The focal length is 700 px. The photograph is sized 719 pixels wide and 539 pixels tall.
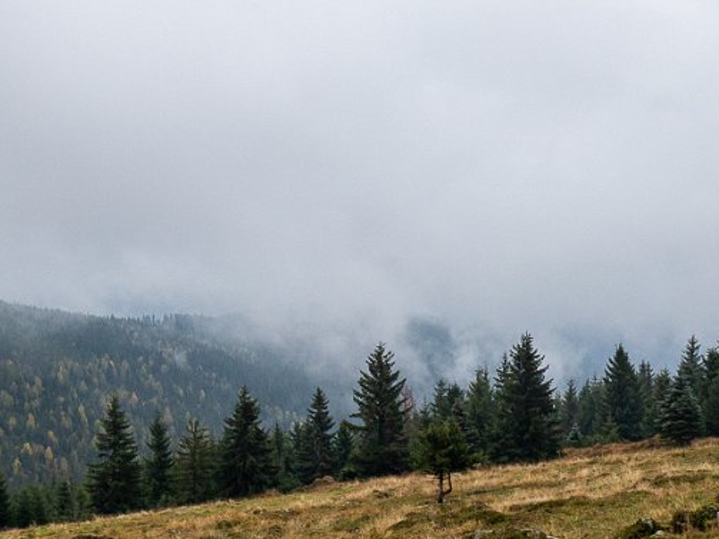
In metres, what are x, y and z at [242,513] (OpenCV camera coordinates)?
(-5.65, 11.76, 31.97)

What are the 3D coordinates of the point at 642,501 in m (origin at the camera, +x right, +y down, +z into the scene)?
(8.77, 7.39, 22.30)

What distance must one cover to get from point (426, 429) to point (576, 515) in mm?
10598

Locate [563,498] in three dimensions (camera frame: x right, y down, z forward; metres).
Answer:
(7.01, 8.09, 24.49)

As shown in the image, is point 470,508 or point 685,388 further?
point 685,388

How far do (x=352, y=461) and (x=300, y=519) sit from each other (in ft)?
135

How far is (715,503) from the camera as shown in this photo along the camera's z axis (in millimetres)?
20019

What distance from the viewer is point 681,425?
2651 inches

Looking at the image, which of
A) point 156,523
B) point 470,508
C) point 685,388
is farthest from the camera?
point 685,388

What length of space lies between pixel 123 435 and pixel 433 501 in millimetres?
54608

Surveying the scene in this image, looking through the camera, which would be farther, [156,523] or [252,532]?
[156,523]

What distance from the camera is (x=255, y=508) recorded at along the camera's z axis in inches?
1414

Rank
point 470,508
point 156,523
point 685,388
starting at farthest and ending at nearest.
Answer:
1. point 685,388
2. point 156,523
3. point 470,508

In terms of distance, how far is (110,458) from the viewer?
2927 inches

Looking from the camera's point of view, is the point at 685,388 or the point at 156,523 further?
the point at 685,388

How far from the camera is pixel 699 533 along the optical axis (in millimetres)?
16567

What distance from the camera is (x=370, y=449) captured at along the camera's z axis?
67.5 m

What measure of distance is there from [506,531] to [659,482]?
9918mm

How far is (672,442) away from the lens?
64361 millimetres

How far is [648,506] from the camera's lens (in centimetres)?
2090

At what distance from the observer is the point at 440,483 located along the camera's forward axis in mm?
28867

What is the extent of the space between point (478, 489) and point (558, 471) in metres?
7.03

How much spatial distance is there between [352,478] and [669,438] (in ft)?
100
